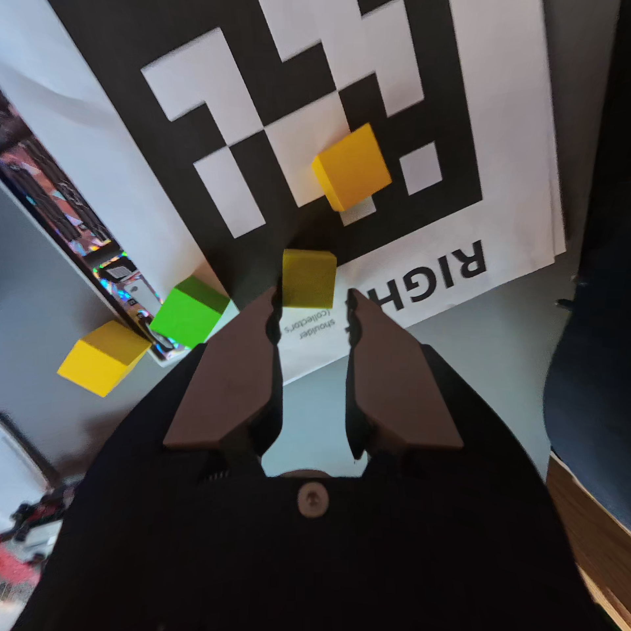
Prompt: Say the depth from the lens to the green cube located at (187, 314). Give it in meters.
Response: 0.128 meters.

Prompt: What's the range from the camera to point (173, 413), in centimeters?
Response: 7.0 centimeters.

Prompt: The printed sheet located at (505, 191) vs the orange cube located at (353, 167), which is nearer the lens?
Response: The orange cube.

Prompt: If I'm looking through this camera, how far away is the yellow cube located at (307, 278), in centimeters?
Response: 12.8 centimeters.

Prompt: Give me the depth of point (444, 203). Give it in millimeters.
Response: 145 millimeters.

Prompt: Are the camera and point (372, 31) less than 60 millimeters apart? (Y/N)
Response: N.

